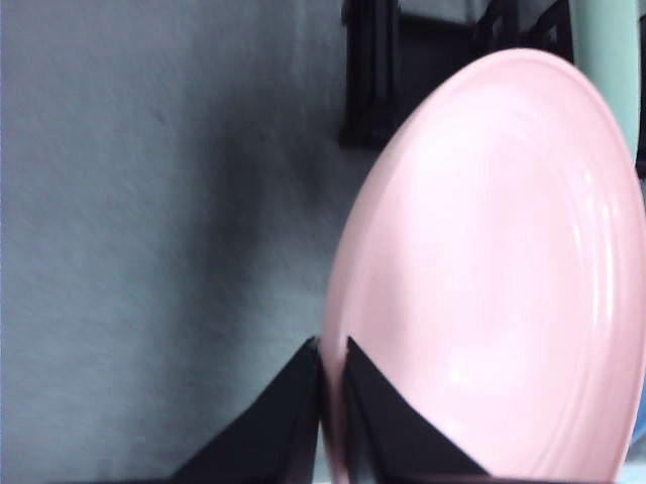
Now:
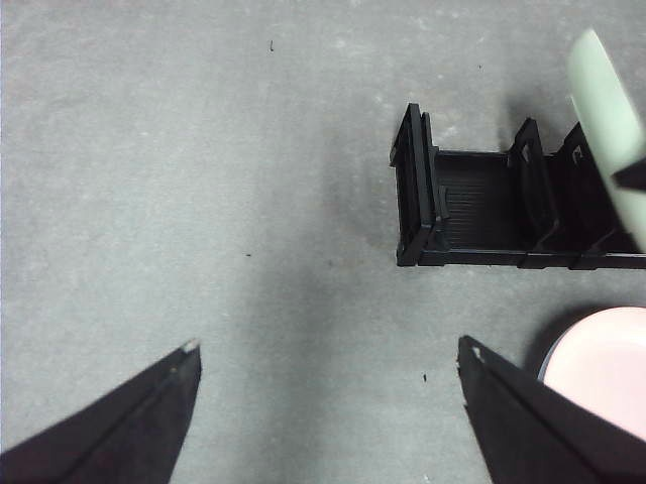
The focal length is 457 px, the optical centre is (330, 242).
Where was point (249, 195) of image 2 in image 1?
[162, 37]
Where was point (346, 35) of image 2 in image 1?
out of view
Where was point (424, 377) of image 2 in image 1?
hidden
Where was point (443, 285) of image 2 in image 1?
hidden
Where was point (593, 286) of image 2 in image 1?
hidden
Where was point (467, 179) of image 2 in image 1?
[427, 52]
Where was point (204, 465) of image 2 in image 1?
[107, 353]
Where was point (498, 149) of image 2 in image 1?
[464, 19]
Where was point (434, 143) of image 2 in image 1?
[394, 1]
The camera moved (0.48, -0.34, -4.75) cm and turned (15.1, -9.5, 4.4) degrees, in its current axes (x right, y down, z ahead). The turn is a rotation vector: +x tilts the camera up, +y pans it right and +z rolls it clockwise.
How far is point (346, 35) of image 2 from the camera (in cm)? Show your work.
Same point in image 1: out of view, so can't triangulate
Estimated depth: about 52.4 cm
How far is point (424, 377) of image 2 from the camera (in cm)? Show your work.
Same point in image 1: hidden, so can't triangulate
Estimated depth: about 37.5 cm
